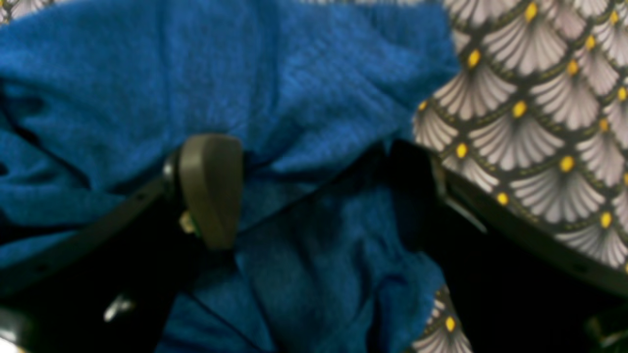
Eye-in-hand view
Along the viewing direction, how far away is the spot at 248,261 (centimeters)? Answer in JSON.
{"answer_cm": 9.9}

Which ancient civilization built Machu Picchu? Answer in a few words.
The Inca civilization

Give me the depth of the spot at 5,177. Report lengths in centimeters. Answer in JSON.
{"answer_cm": 10.8}

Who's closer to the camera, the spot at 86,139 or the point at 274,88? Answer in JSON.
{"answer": "point at 274,88"}

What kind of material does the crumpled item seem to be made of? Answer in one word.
Fabric

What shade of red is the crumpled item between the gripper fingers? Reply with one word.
Blue

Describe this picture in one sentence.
A close-up view shows two dark gripper fingers over a crumpled piece of blue cloth, which lies on a surface with a repeating fan-like pattern and yellow dots.

